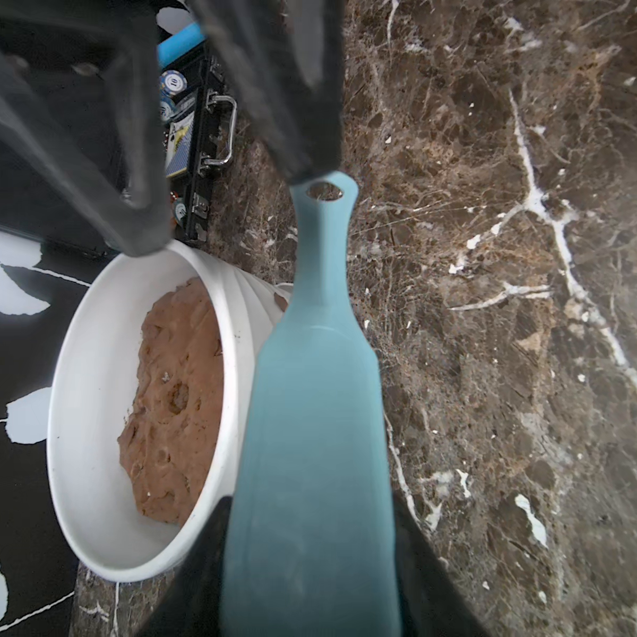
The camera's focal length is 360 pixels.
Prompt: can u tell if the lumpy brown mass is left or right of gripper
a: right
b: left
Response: b

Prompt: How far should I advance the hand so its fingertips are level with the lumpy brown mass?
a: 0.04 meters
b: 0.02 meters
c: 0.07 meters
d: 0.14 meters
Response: d

